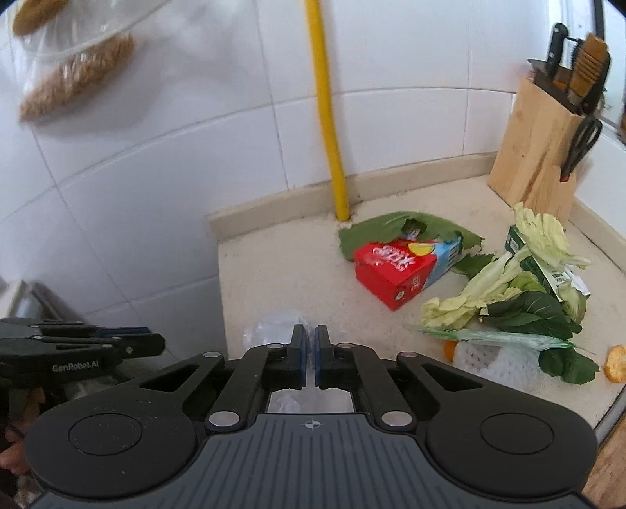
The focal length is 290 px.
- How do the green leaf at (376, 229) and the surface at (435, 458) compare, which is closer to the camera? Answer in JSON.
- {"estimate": "surface at (435, 458)"}
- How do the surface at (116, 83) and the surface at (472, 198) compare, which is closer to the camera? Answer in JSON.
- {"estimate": "surface at (116, 83)"}
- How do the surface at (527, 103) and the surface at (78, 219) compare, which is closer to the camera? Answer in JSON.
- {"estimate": "surface at (527, 103)"}
